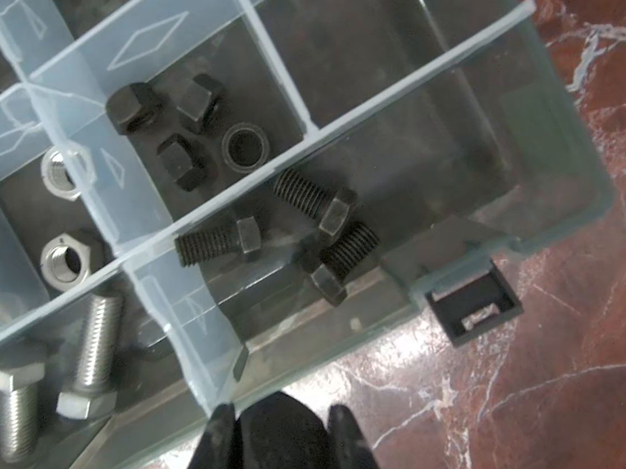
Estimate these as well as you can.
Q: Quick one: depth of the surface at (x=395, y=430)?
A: It's 195 mm away.
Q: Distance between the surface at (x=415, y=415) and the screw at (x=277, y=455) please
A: About 131 mm, straight-line.
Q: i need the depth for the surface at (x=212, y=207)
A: Maybe 118 mm.
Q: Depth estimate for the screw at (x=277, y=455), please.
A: It's roughly 82 mm from the lens.
